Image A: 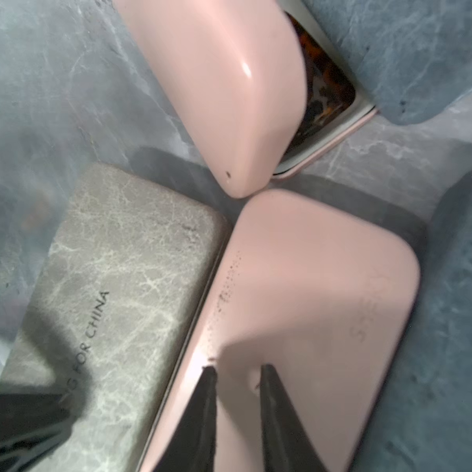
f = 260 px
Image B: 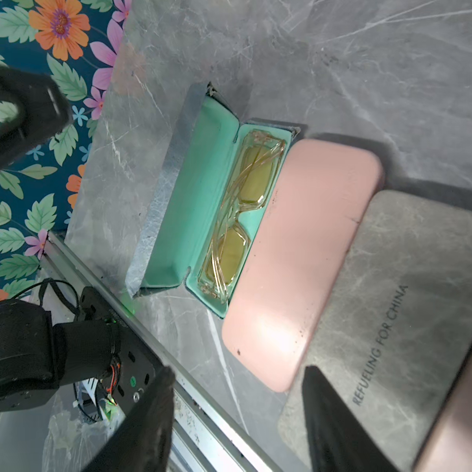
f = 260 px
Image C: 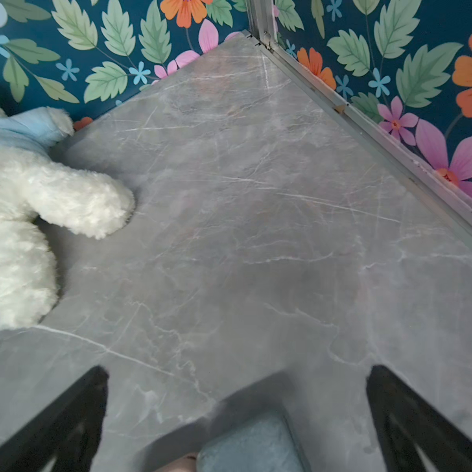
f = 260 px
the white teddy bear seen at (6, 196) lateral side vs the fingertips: left
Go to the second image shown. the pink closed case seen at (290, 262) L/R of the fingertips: right
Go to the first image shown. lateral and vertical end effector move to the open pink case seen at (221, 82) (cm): left by 0.2 / up by 8.9
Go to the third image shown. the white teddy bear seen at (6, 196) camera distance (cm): 25.5
